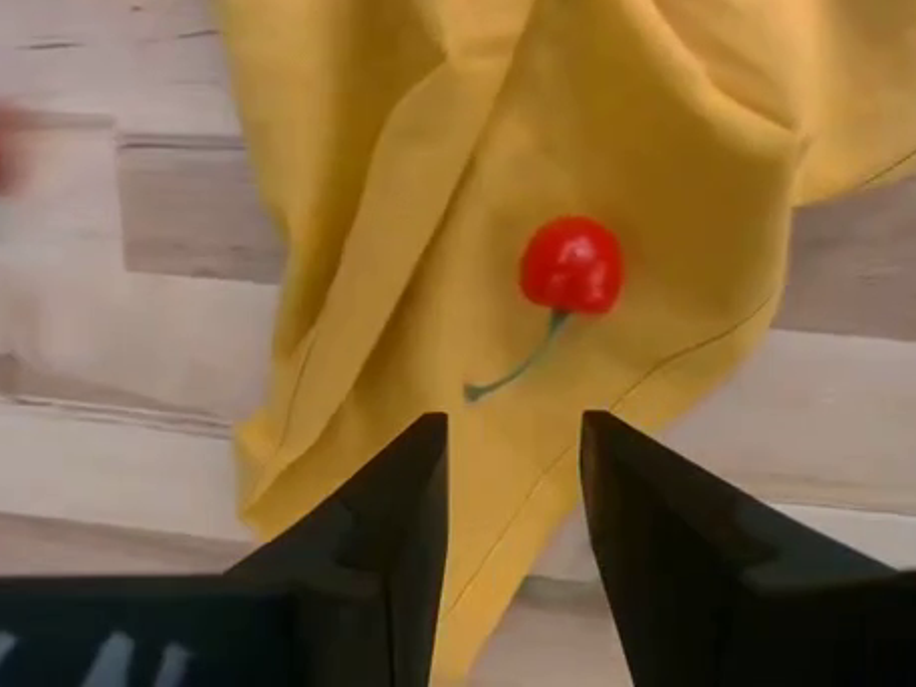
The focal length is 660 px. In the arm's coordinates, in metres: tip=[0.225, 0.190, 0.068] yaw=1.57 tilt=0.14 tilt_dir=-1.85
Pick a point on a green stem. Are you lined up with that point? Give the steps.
Green stem: pixel (477, 392)
Spot straight below the gripper: (535, 319)
Gap right in the picture ≈ -0.015 m
Gap up in the picture ≈ -0.019 m
Picture right, in the arm's axes = (cos(yaw), sin(yaw)) = (cos(1.57), sin(1.57)) = (0.001, 1.000)
Picture up, in the arm's axes = (-sin(yaw), cos(yaw)) = (-1.000, 0.001)
Move = gap right × picture right + gap up × picture up = -0.015 × (0.001, 1.000) + (-0.019) × (-1.000, 0.001) = (0.019, -0.015) m
Goal = tip + move = (0.225, 0.190) + (0.019, -0.015) = (0.244, 0.175) m
Distance to move = √(0.019² + (-0.015)²) = 0.024 m
Lined up (within 0.02 m)? 0.024 ≥ 0.02, so no
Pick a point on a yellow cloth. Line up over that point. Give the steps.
Yellow cloth: pixel (481, 97)
Spot straight below the gripper: (535, 319)
Gap right in the picture ≈ -0.014 m
Gap up in the picture ≈ 0.054 m
Picture right, in the arm's axes = (cos(yaw), sin(yaw)) = (cos(1.57), sin(1.57)) = (0.001, 1.000)
Picture up, in the arm's axes = (-sin(yaw), cos(yaw)) = (-1.000, 0.001)
Move = gap right × picture right + gap up × picture up = -0.014 × (0.001, 1.000) + 0.054 × (-1.000, 0.001) = (-0.054, -0.014) m
Goal = tip + move = (0.225, 0.190) + (-0.054, -0.014) = (0.171, 0.176) m
Distance to move = √((-0.054)² + (-0.014)²) = 0.056 m
Lined up already (within 0.02 m)? 0.056 ≥ 0.02, so no
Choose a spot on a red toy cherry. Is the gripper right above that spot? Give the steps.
Red toy cherry: pixel (571, 266)
Spot straight below the gripper: (535, 319)
Gap right in the picture ≈ 0.008 m
Gap up in the picture ≈ 0.015 m
Picture right, in the arm's axes = (cos(yaw), sin(yaw)) = (cos(1.57), sin(1.57)) = (0.001, 1.000)
Picture up, in the arm's axes = (-sin(yaw), cos(yaw)) = (-1.000, 0.001)
Move = gap right × picture right + gap up × picture up = 0.008 × (0.001, 1.000) + 0.015 × (-1.000, 0.001) = (-0.015, 0.008) m
Goal = tip + move = (0.225, 0.190) + (-0.015, 0.008) = (0.210, 0.198) m
Distance to move = √((-0.015)² + 0.008²) = 0.017 m
Lined up (within 0.02 m)? 0.017 < 0.02, so yes
